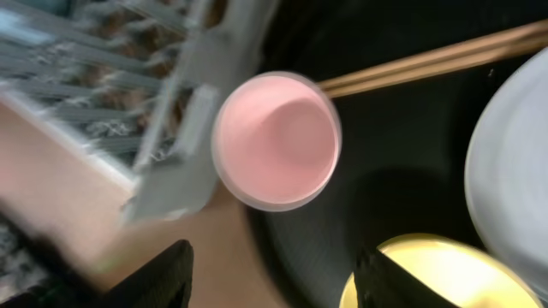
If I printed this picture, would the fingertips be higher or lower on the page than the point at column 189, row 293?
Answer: Higher
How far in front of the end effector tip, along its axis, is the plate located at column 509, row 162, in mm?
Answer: 104 mm
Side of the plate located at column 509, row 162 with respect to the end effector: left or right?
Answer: Right
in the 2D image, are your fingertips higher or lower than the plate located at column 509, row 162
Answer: Lower
